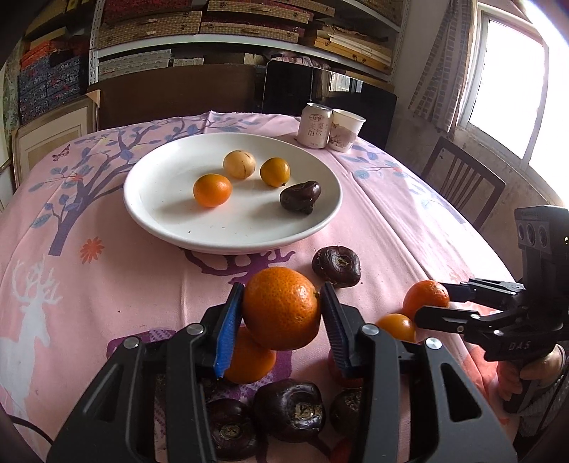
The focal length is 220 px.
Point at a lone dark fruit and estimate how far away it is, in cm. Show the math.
Position in the image: (336, 265)
Endpoints: (313, 270), (360, 264)
Apparent size = √((360 − 313)² + (270 − 264)²) = 47 px
Real size ≈ 4.2 cm
Depth = focal length × real size / apparent size = 220 × 4.2 / 47 = 19.7 cm
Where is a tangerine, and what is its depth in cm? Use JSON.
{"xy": [280, 308], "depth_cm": 9.4}
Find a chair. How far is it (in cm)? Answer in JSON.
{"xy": [462, 181], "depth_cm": 63.5}
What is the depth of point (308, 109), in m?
0.382
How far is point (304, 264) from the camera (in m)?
0.201
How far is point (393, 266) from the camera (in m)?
0.217
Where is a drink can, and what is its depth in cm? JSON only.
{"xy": [315, 124], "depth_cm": 39.0}
